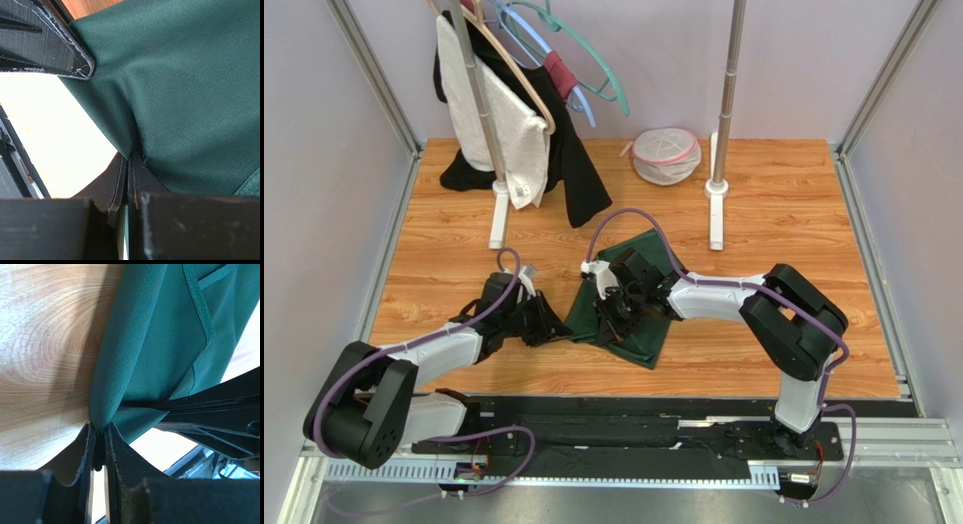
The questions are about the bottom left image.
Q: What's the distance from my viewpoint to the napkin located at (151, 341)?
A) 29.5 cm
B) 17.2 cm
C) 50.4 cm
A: B) 17.2 cm
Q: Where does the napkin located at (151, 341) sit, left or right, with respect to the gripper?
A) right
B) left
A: A) right
